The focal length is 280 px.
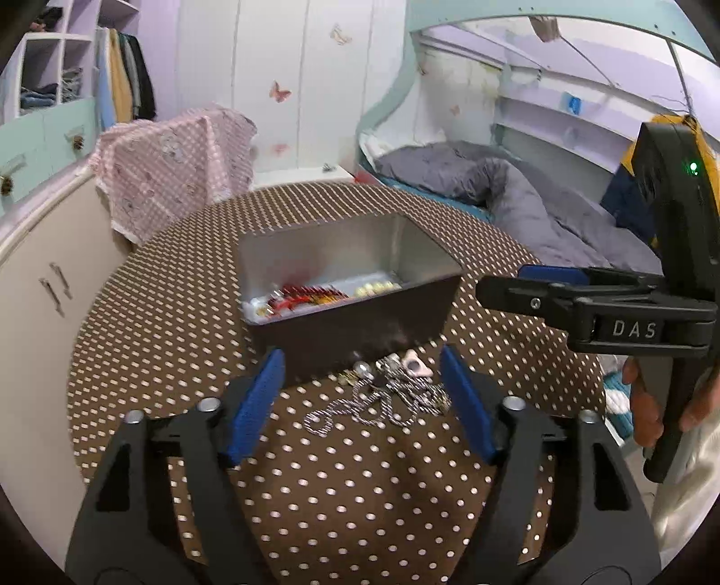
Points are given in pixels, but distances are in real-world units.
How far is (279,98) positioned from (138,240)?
107.7cm

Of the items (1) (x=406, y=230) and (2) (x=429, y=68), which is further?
(2) (x=429, y=68)

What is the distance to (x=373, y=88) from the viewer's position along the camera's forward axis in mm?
1418

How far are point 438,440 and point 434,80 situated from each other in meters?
1.980

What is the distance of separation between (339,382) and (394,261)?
13.3 centimetres

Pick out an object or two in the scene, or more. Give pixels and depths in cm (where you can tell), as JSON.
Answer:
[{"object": "cream cabinet", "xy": [41, 324]}, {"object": "dark rectangular box", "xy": [360, 324], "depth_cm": 16.1}, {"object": "grey duvet", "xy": [531, 203], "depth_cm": 81.6}, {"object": "pink-white pendant", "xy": [416, 367], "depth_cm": 18.7}, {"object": "round brown polka-dot table", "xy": [342, 486], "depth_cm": 12.2}, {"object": "pink checked cloth", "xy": [176, 167], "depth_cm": 73.7}]

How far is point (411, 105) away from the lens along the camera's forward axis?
154.4 cm

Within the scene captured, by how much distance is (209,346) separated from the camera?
0.190m

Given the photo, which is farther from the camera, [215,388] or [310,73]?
[310,73]

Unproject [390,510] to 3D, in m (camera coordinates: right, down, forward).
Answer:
(0.016, 0.125, 0.111)

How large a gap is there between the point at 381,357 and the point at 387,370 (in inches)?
0.44

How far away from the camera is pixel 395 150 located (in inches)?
57.46

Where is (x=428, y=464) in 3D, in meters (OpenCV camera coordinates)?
(0.039, 0.110, 0.134)

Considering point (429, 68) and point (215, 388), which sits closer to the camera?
point (215, 388)

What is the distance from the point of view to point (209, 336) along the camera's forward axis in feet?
0.647

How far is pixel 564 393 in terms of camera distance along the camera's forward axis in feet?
0.549

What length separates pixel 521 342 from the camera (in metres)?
0.213

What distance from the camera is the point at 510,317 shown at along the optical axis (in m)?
0.238
